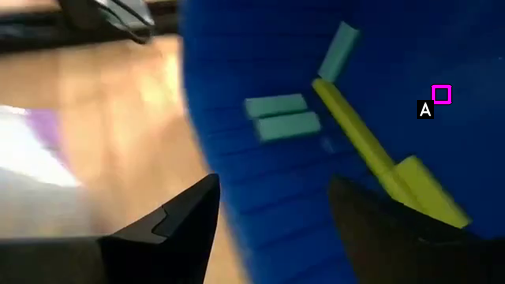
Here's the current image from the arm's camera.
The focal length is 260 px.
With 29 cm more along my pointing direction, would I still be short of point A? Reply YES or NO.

NO.

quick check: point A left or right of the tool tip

right

